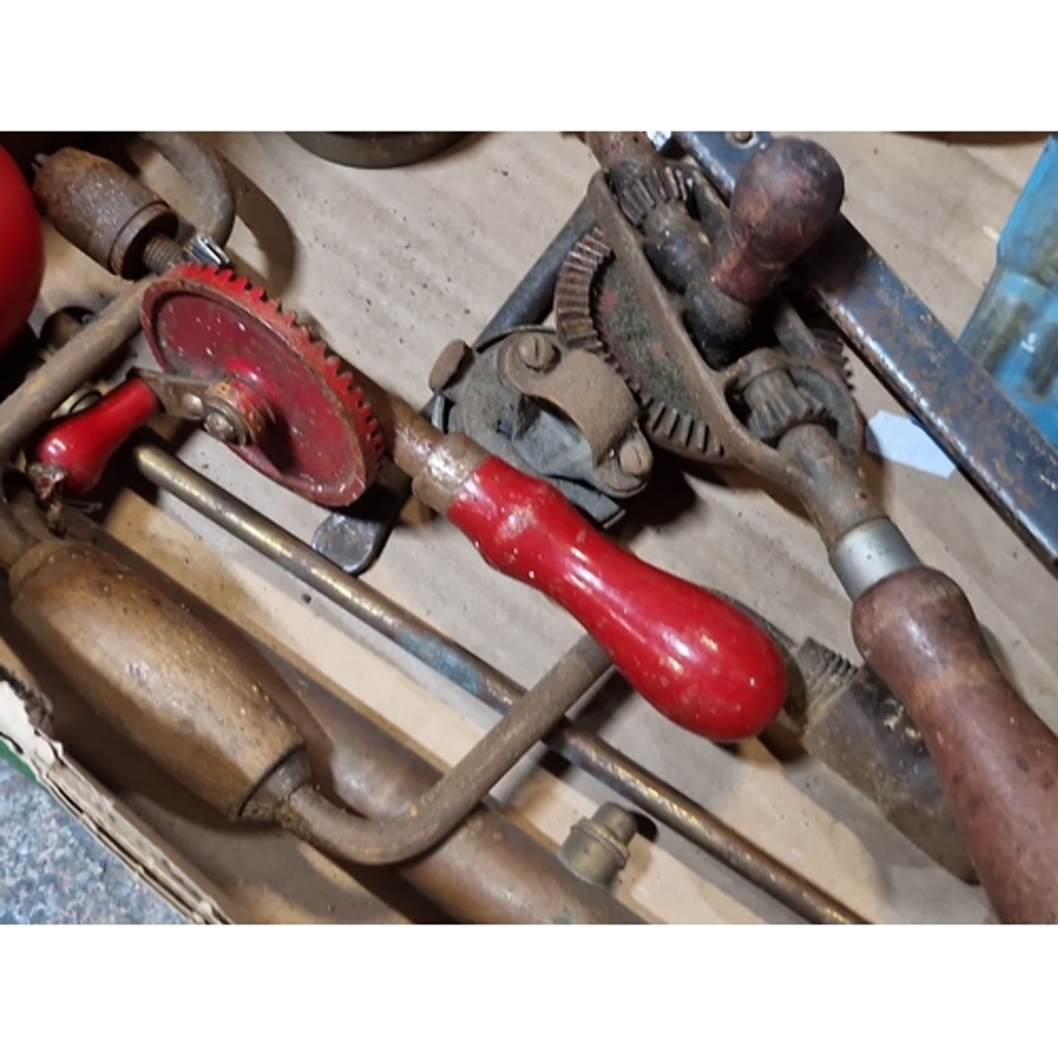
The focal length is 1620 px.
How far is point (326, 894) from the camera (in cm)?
51.3
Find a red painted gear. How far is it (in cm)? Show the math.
Position in the image: (278, 373)
Edges: (166, 274), (369, 483)
Size in pixels = √((369 - 166)² + (483 - 274)²) = 291 px
Actual size ≈ 8.6 cm
Depth = focal length · actual size / size in pixels = 1620 · 8.6 / 291 = 47.9 cm
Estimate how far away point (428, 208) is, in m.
0.580
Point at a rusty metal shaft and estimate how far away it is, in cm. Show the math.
Position in the image: (496, 686)
Edges: (134, 451), (858, 921)
Size in pixels = √((858 - 134)² + (921 - 451)²) = 863 px
Actual size ≈ 27.0 cm
Depth = focal length · actual size / size in pixels = 1620 · 27.0 / 863 = 50.7 cm
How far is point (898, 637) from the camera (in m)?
0.441
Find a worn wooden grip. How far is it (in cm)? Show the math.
Position in the image: (775, 216)
Edges: (728, 295), (817, 144)
Size in pixels = √((817 - 728)² + (295 - 144)²) = 175 px
Actual size ≈ 4.9 cm
Depth = focal length · actual size / size in pixels = 1620 · 4.9 / 175 = 45.4 cm
